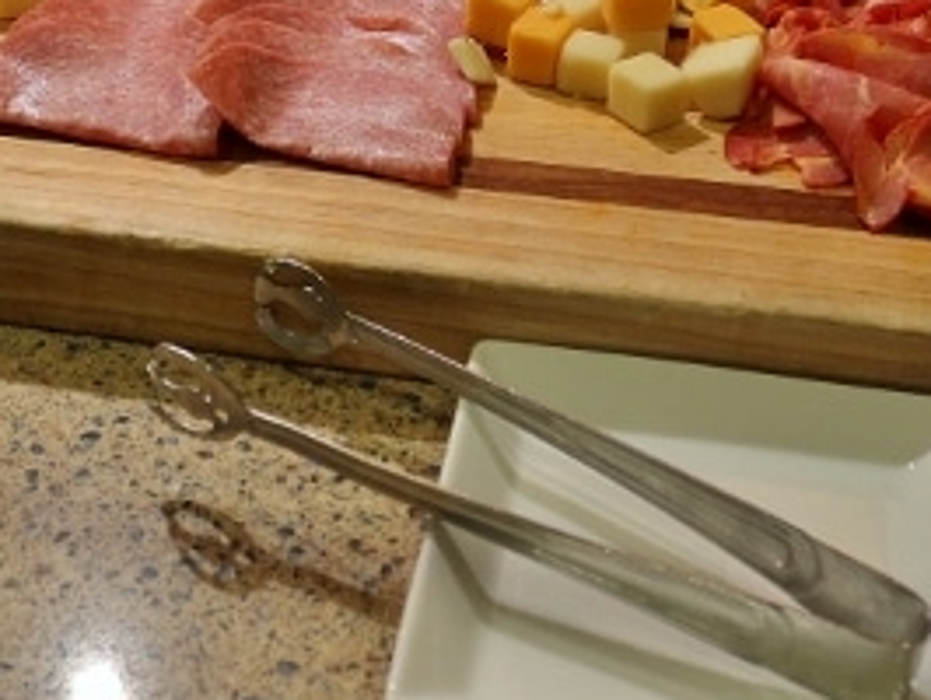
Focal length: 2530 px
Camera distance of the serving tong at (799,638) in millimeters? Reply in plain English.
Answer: Somewhere near 620 millimetres.
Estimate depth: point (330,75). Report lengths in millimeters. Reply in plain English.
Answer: Its depth is about 796 millimetres.
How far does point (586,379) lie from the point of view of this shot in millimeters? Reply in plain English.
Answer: Depth: 714 millimetres.
